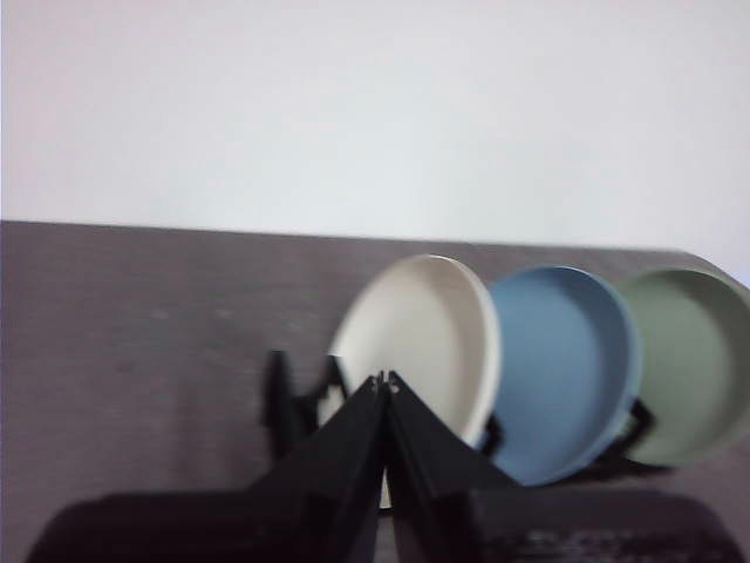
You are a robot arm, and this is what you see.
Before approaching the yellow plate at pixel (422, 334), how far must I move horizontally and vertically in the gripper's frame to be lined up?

right 3.3cm, down 12.8cm

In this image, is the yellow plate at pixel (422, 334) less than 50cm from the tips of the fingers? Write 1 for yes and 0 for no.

1

